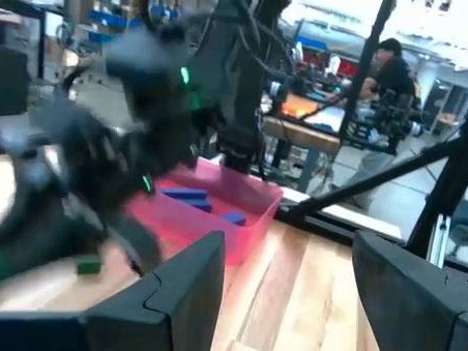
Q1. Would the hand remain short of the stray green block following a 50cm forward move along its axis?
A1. No

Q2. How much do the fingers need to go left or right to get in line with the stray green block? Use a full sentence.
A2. The lateral shift required before the jaws line up with the stray green block is 20.3cm left.

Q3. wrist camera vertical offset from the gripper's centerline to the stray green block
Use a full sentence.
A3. Seen from the wrist camera, the stray green block sits off the gripper axis vertically, at 15.8cm down.

